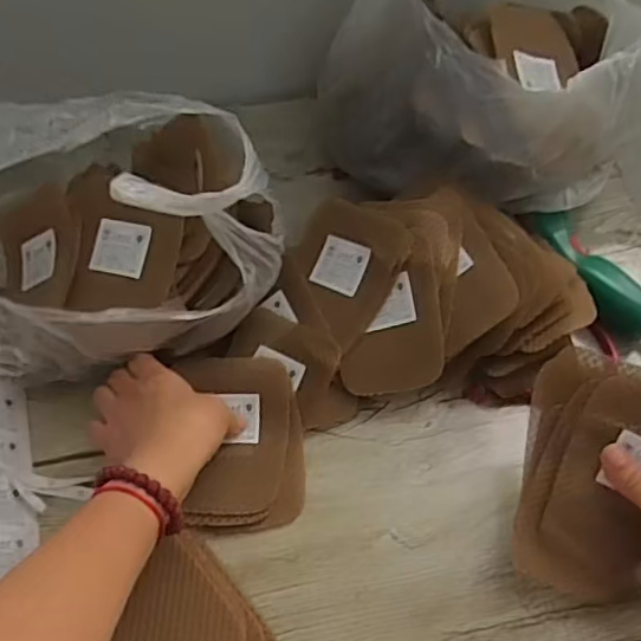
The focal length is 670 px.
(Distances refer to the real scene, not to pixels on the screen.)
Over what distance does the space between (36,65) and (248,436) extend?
0.50 m

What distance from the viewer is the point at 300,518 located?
0.49 meters

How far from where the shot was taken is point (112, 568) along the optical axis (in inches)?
13.31

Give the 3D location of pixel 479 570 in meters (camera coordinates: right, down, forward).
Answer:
(0.119, 0.186, 0.467)

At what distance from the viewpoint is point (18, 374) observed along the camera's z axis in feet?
1.65

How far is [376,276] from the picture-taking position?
0.55 metres

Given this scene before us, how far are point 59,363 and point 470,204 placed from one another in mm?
345

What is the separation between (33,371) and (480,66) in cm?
40.9

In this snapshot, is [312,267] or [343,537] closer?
[343,537]

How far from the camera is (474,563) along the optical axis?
47.0 centimetres

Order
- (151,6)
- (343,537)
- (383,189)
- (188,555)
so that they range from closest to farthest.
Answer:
(188,555) → (343,537) → (383,189) → (151,6)

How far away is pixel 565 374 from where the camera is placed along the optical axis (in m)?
0.45

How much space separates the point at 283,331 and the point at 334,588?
0.689ft

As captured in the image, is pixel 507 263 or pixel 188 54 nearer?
pixel 507 263

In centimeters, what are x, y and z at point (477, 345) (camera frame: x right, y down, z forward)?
(12.7, 2.2, 53.3)

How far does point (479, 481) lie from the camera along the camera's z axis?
506 mm

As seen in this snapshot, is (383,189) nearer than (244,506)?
No

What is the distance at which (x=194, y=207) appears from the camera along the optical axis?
46.6 cm

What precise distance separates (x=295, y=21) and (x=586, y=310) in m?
0.51

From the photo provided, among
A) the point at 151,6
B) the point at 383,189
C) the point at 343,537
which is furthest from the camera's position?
the point at 151,6

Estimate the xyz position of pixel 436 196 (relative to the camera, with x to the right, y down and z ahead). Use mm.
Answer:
(97, -97, 562)

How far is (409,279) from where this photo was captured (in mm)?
538

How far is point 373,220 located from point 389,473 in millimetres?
206
